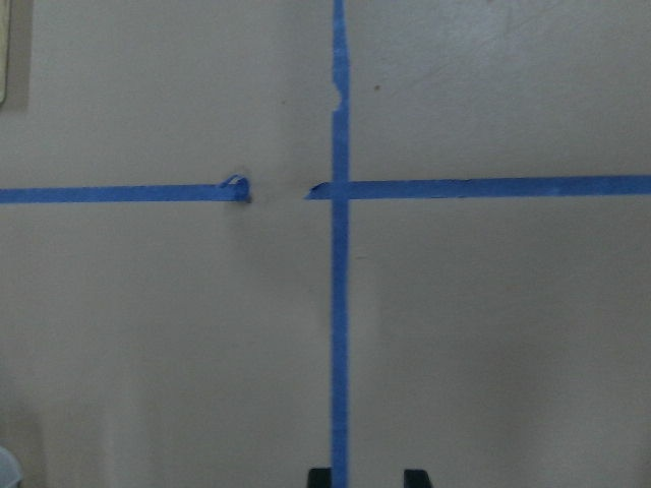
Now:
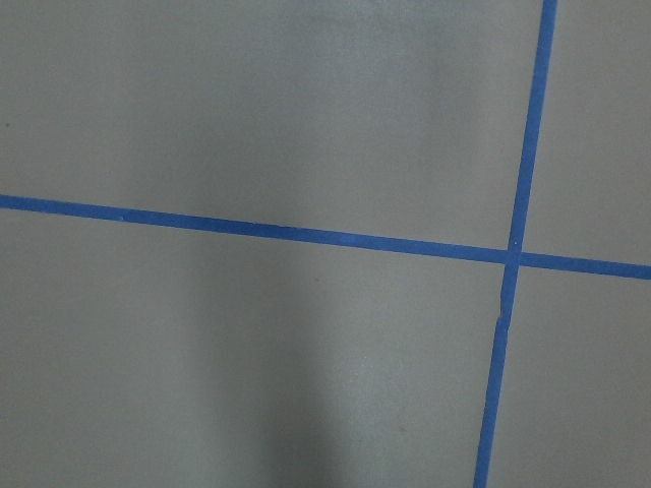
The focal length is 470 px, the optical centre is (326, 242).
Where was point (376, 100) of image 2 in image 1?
out of view
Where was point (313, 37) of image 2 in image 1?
out of view
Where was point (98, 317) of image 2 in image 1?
[511, 340]
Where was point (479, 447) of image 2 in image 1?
out of view
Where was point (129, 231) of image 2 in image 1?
[550, 211]
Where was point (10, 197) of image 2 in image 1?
[375, 186]
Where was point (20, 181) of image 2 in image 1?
[388, 163]
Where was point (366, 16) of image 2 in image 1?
out of view
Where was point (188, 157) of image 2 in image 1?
[633, 94]
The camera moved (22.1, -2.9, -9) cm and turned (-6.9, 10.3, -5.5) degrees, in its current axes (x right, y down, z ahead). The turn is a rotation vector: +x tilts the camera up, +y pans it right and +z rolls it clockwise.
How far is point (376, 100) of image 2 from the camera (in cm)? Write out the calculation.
Same point in image 1: out of view, so can't triangulate
Estimated depth ≈ 33.5 cm
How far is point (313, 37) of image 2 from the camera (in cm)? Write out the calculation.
Same point in image 1: out of view, so can't triangulate
Estimated depth ≈ 33.3 cm
